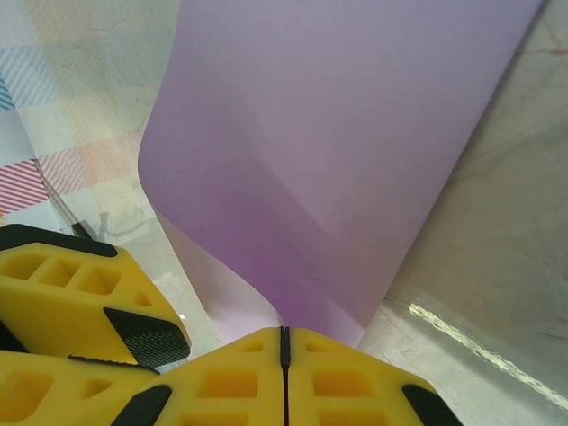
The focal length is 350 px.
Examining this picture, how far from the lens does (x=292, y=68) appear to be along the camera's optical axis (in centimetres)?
8.7

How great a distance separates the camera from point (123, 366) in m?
0.084

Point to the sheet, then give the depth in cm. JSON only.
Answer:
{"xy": [339, 150], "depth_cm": 8.6}

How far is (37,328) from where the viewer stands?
104 mm

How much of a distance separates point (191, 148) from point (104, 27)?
89 mm

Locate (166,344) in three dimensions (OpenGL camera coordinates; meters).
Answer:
(-0.035, -0.039, -0.104)

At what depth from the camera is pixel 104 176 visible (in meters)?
0.272

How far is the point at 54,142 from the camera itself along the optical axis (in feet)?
1.249

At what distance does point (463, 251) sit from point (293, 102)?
0.053 m

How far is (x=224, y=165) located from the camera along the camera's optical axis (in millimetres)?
121

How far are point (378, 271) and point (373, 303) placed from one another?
0.47 inches

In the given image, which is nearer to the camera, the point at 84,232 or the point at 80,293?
the point at 80,293

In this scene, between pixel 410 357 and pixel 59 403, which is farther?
pixel 410 357

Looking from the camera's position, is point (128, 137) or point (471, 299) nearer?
point (471, 299)

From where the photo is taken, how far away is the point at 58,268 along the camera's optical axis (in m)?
0.109

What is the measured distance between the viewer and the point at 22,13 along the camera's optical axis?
0.862 ft

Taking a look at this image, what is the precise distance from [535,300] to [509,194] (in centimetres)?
2.2

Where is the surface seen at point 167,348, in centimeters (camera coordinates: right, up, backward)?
(-3.5, -4.1, -10.6)
